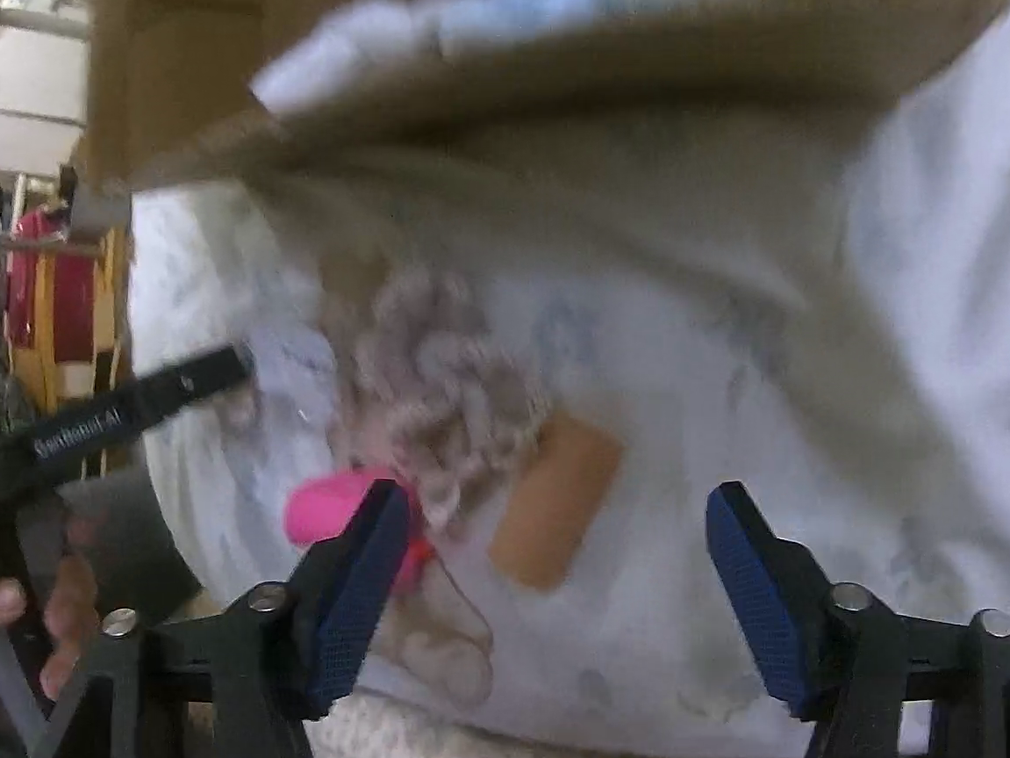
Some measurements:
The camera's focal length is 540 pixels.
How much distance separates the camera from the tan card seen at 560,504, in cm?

15.6

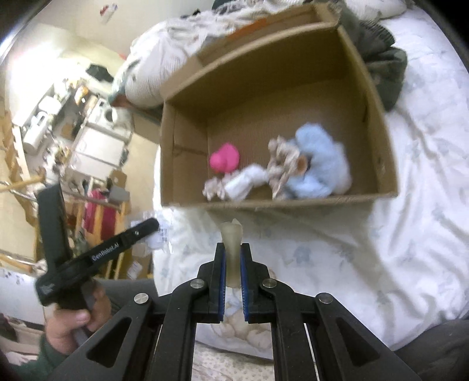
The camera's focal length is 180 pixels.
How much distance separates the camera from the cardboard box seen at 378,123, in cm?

10.3

